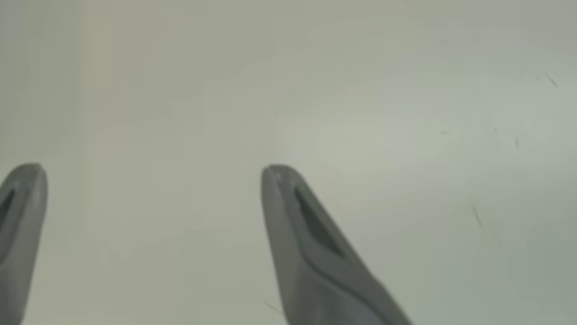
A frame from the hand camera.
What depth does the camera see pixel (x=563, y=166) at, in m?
approximately 0.514 meters
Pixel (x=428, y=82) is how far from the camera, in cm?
approximately 55.0 centimeters
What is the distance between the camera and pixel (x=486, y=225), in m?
approximately 0.474 meters
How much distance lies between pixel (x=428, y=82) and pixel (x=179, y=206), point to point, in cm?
approximately 25.8 centimeters
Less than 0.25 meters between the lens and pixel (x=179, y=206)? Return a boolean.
false
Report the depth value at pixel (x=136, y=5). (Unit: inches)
approximately 22.3 inches
